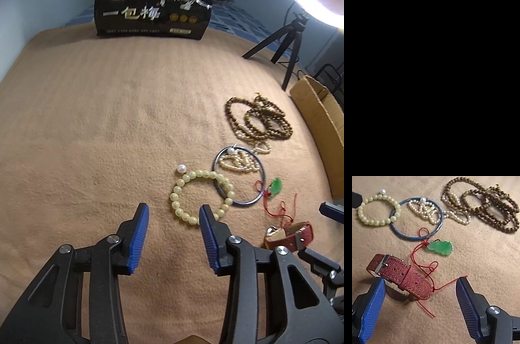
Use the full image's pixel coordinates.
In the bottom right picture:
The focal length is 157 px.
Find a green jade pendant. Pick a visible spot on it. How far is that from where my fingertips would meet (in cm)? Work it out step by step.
Where the fingertips would meet: at (422, 282), depth: about 12.9 cm
Green jade pendant: at (441, 247), depth: about 18.2 cm
Ahead = object depth - fingertip depth = 18.2 - 12.9 = 5.3 cm
Right of the fingertips: about 2.3 cm
Down from the fingertips: about -2.7 cm
Straight-line distance = sqrt(ahead^2 + right^2 + down^2) = sqrt(5.3^2 + 2.3^2 + (-2.7)^2) = 6.4 cm
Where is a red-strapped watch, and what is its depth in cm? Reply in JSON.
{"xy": [403, 274], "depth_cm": 11.2}
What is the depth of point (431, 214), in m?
0.204
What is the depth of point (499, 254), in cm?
18.2
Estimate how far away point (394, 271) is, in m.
0.112
